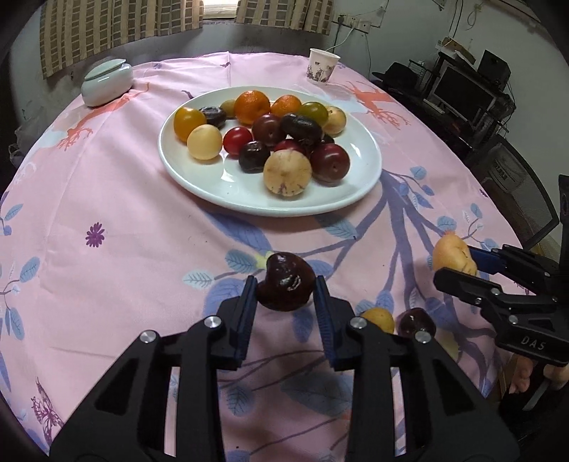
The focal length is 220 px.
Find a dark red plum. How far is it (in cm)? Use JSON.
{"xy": [285, 286], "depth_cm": 10.8}
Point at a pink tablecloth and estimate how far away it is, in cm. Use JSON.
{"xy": [124, 220], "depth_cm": 16.4}
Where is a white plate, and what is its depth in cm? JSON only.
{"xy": [199, 178], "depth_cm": 19.3}
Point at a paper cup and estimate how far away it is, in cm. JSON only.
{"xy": [322, 66], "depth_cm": 39.0}
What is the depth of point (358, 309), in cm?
15.3
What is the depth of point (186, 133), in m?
0.205
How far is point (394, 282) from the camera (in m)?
0.172
